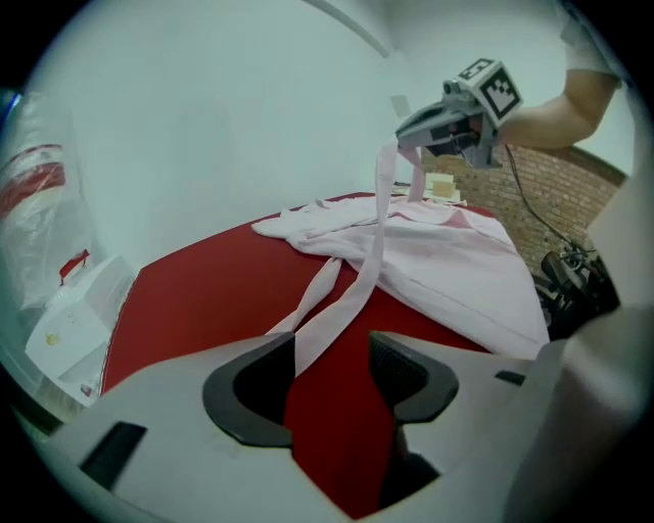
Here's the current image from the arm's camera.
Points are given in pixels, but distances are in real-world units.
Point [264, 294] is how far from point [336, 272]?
Taking depth into account, point [336, 272] and point [264, 294] are 10.3 centimeters apart.
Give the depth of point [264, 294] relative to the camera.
The photo places point [264, 294] at a depth of 19.3 centimeters.
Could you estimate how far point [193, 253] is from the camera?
From the viewpoint of this photo, point [193, 253] is 34.8 centimeters away.
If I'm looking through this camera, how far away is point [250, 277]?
Point [250, 277] is at a depth of 23.1 centimeters.
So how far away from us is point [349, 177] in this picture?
From the viewpoint of this photo, point [349, 177] is 91.1 centimeters away.
